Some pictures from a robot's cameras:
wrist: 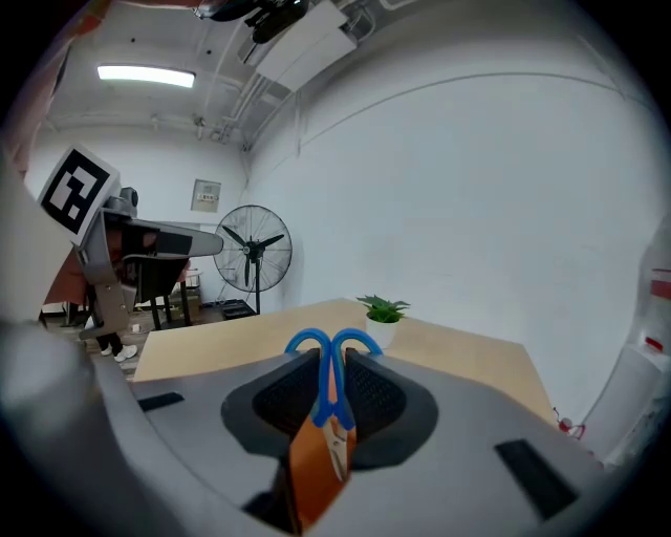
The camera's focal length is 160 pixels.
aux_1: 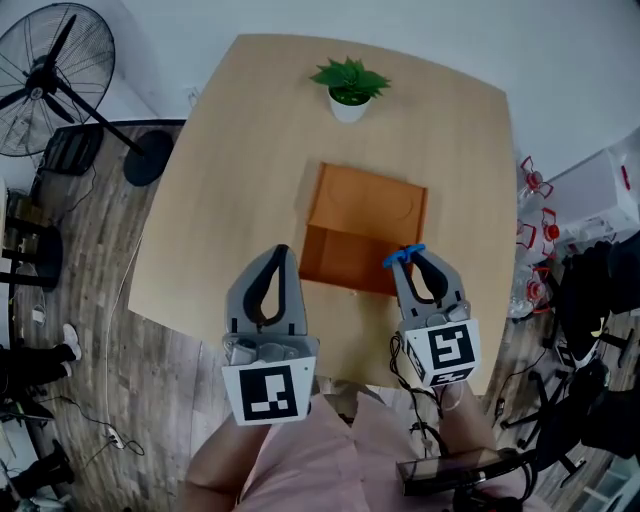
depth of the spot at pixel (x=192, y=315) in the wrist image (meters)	1.82
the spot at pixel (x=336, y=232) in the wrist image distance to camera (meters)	1.03
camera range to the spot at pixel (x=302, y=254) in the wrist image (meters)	1.29
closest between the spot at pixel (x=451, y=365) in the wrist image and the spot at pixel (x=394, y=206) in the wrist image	spot at pixel (x=451, y=365) in the wrist image
